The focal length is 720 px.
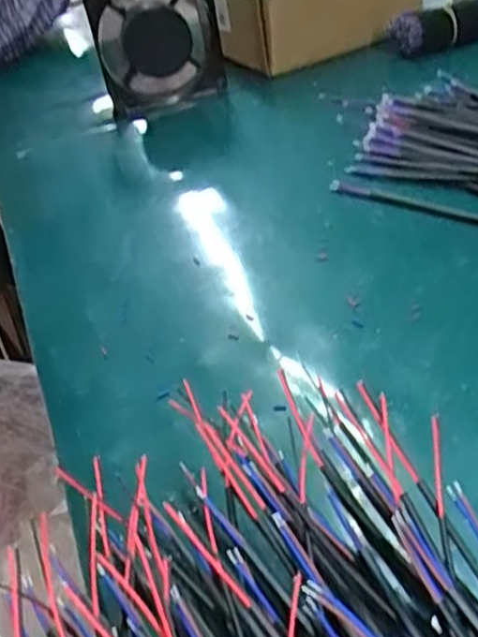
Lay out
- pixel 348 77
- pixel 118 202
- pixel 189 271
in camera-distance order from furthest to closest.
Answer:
pixel 348 77 > pixel 118 202 > pixel 189 271

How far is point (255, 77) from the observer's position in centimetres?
80.2

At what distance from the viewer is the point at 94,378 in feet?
1.494

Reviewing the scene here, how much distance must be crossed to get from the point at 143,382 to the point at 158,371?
1.2 cm

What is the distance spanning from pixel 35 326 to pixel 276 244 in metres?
0.189

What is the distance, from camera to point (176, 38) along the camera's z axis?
773 mm

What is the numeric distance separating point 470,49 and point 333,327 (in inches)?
19.37

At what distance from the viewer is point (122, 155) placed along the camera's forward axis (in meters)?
0.720

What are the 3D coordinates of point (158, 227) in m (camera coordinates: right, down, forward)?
(-0.065, -0.074, 0.604)

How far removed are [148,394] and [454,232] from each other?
26.3 cm

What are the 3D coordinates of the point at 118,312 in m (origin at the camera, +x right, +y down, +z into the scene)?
(-0.084, -0.003, 0.511)

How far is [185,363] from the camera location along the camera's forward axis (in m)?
0.454

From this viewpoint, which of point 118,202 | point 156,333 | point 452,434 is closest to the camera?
point 452,434

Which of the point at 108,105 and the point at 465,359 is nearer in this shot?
the point at 465,359

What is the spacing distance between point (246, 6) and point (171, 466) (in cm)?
57.2

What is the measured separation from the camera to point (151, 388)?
0.441 metres

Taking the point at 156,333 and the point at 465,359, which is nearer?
the point at 465,359

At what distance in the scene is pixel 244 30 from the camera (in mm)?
790

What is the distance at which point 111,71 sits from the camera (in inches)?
31.74

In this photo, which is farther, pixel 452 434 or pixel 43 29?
pixel 43 29

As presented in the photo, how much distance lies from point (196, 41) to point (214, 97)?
0.205 feet

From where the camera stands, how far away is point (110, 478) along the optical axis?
39.0 centimetres

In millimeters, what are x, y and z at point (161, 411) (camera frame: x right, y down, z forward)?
(-45, 56, 426)
